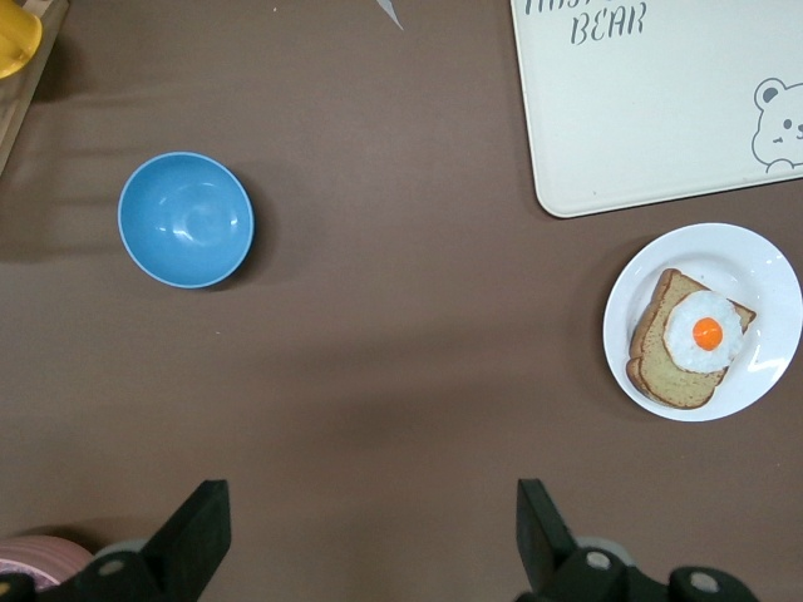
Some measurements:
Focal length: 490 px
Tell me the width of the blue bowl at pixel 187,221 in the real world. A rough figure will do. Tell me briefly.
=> The real width of the blue bowl at pixel 187,221 is roughly 13 centimeters.
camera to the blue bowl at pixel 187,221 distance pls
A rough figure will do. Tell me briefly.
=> Measured from the camera, the blue bowl at pixel 187,221 is 53 centimeters away.
